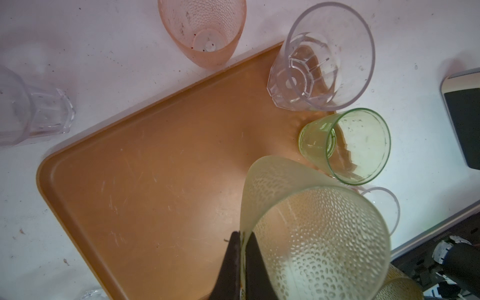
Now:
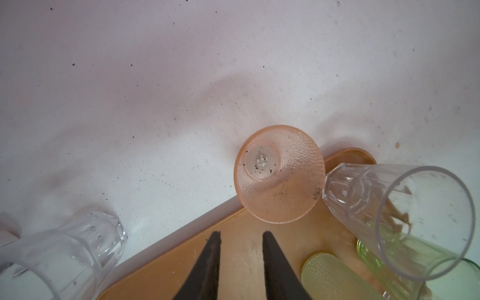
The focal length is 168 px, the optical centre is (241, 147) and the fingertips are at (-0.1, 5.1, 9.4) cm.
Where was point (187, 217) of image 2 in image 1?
[136, 97]
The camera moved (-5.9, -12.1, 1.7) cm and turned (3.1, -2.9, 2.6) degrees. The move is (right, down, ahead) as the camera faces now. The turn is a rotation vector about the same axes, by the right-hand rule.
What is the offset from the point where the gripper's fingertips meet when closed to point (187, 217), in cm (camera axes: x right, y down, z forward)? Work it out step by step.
Same point in image 1: (136, 97)
Lens distortion: small, but non-square pixels can throw off triangulation
Depth by eye ~ 20.5 cm
Right of the camera ~ -6.5 cm
Down from the camera ~ 7.9 cm
Offset = (right, down, depth) - fingertips = (-6.5, 7.9, 20.5) - (-0.1, 5.1, 9.4) = (-6.4, 2.8, 11.1) cm
Between the fingers? no
